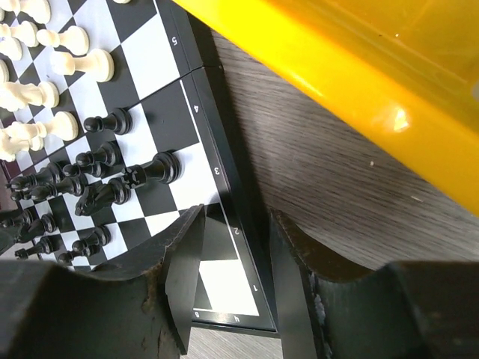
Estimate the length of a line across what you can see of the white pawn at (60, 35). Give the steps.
True size ~ 2.6 cm
Opposite edges: (41, 30), (88, 44)
Apparent size = sqrt((88 - 41)**2 + (44 - 30)**2) = 49 px
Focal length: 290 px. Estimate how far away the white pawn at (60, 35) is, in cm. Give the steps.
Depth = focal length * true size / apparent size = 290 * 2.6 / 49 = 15.4 cm
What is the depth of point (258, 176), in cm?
15.1
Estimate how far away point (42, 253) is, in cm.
29.2
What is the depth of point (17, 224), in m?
0.278
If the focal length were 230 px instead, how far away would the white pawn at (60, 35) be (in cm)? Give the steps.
Depth = focal length * true size / apparent size = 230 * 2.6 / 49 = 12.2 cm
